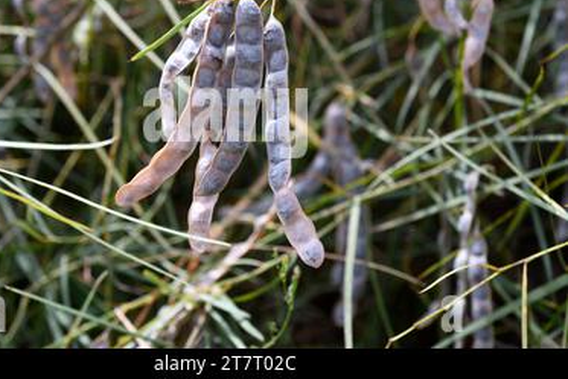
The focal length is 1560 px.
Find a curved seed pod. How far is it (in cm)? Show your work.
Position in the image: (282, 149)
Edges: (270, 19), (309, 265)
Span in pixels = √((309 − 270)² + (265 − 19)²) = 249 px
True span ≈ 8.7 cm
Depth = focal length × true span ÷ span in pixels = 1560 × 8.7 ÷ 249 = 54.5 cm
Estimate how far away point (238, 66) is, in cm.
53.5
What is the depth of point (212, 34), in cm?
53.9
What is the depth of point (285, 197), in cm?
54.4
